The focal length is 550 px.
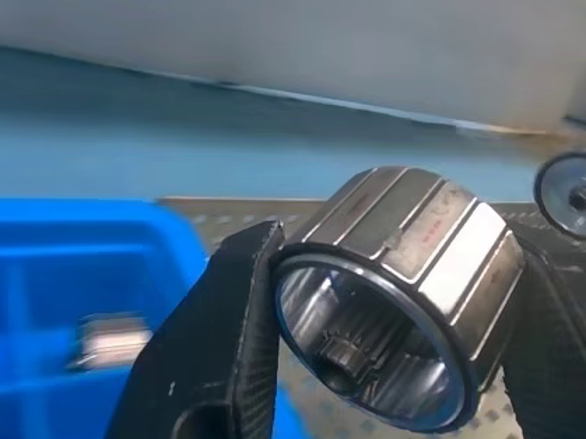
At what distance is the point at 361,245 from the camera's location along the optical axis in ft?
0.254

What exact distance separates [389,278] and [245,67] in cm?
51.8

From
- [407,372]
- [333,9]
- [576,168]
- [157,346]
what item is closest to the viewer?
[157,346]

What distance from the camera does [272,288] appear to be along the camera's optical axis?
3.32 inches

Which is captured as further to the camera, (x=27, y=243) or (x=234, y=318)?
(x=27, y=243)

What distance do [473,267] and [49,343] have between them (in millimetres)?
181

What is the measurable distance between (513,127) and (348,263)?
2.715 ft

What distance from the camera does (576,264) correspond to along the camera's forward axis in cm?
7.5

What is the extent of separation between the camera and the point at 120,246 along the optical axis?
0.744ft

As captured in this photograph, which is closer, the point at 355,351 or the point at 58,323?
the point at 355,351

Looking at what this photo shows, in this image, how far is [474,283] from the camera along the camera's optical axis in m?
0.076

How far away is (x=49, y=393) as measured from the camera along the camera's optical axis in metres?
0.175

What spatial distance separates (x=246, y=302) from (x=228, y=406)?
1.4 centimetres

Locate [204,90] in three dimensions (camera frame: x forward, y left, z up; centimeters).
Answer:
(53.9, 8.6, 12.7)

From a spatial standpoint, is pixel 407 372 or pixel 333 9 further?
pixel 333 9

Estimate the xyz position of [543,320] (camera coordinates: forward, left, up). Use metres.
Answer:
(0.073, -0.034, -0.014)

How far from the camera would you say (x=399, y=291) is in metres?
0.073

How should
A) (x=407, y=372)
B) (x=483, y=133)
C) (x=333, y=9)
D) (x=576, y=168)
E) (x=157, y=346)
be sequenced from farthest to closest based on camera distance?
(x=483, y=133), (x=333, y=9), (x=576, y=168), (x=407, y=372), (x=157, y=346)

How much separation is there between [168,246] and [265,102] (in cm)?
36.4

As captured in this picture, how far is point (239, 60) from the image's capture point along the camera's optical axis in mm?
553

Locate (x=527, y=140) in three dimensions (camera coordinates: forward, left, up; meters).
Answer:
(0.789, -0.349, 0.117)

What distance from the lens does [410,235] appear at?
0.078 metres
